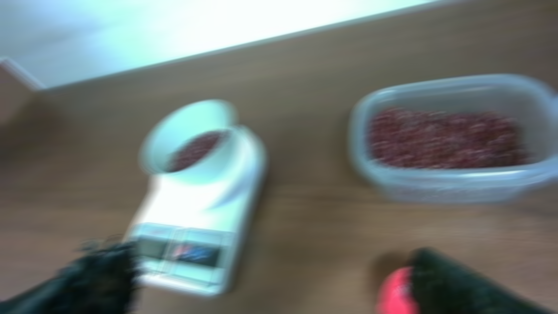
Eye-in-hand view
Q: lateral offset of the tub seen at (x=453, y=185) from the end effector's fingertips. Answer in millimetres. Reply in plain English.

Seen from the wrist camera, the tub seen at (x=453, y=185) is offset from the fingertips by 140 millimetres to the right.

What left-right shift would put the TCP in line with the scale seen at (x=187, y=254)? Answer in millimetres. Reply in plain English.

The side offset from the fingertips to the scale seen at (x=187, y=254) works out to 102 millimetres to the left.

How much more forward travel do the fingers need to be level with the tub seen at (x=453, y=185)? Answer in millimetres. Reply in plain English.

Along the tool axis, the tub seen at (x=453, y=185) sits beyond the tool tip by 124 millimetres.

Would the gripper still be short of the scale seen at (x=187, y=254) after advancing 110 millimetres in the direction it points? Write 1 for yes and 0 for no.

1

